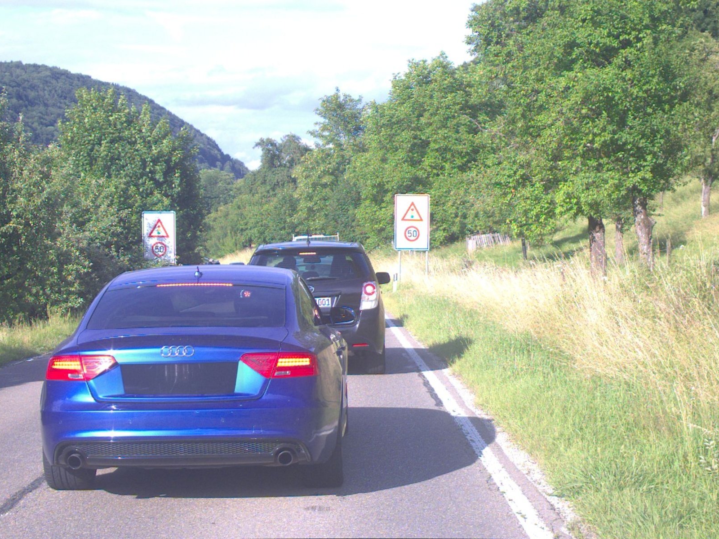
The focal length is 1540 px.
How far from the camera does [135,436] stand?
8.43 m

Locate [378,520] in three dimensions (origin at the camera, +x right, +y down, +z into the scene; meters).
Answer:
(0.10, 1.39, 8.57)

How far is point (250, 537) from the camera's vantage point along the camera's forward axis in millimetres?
8063

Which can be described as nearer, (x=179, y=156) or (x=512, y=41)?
(x=512, y=41)

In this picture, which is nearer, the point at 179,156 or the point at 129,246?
the point at 129,246

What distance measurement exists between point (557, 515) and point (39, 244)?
28.3 m

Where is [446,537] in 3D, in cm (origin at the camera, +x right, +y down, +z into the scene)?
(46, 141, 819)

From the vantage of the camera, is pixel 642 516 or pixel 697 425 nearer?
pixel 642 516

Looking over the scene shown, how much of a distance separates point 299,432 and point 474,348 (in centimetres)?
1234

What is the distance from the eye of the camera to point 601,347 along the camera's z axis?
55.2ft

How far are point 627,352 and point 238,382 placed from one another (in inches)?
257

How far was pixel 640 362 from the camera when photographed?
14.2 m

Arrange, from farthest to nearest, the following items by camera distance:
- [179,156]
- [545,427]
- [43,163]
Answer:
[179,156] > [43,163] > [545,427]

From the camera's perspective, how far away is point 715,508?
27.2ft

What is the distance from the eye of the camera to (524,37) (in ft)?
114

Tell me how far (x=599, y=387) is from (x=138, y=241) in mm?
44715

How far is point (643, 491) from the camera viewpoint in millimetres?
9002

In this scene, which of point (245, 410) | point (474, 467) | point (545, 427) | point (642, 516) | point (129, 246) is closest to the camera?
point (642, 516)

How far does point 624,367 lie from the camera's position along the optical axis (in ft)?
45.1

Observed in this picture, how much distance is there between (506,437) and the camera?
12450 mm

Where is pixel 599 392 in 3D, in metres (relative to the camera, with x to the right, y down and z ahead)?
(2.11, 1.07, 13.53)

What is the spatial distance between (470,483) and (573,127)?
18.6 metres

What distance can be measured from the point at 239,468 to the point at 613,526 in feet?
6.74
